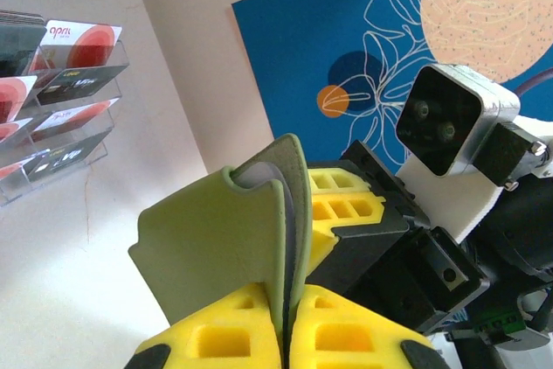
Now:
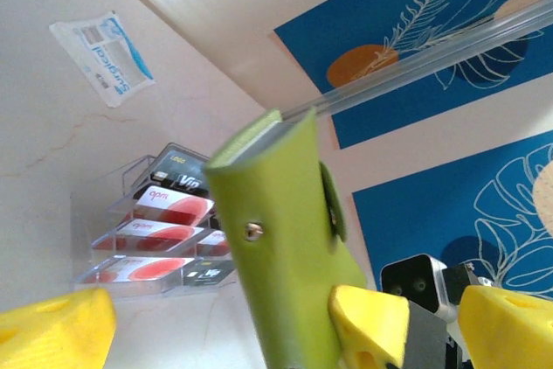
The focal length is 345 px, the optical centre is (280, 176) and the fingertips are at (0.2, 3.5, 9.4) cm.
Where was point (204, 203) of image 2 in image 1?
[18, 83]
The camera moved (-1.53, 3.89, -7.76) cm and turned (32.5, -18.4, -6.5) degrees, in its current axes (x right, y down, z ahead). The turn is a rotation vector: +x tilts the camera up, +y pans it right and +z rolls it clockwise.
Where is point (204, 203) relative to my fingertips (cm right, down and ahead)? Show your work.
Match in image 1: (18, 83)
Lens distortion: small
Corrected for the turn = (18, 83) rotated by (-32.5, 18.4, 6.5) degrees = (164, 265)
Shift in y = 265 - 203 = 62 px
Pixels from centre = 265 - 176 = 89 px
Depth = (focal length * move down - pixels from centre * move ahead) / shift = (345 * 3.89 - 89 * (-7.76)) / 62 = (1342.05 - (-690.64)) / 62 = 2032.69 / 62 = 32.8 cm
Right of the camera = (x - centre x) * depth / focal length = (204 - 280) * 32.8 / 345 = -7.2 cm
Down from the camera = (y - centre y) * depth / focal length = (203 - 176) * 32.8 / 345 = 2.6 cm
Offset = (right, down, depth) - fingertips = (-7.2, 2.6, 32.8) - (0.2, 3.5, 9.4) = (-7.4, -0.9, 23.4) cm
Is that point where the fingertips would close? no
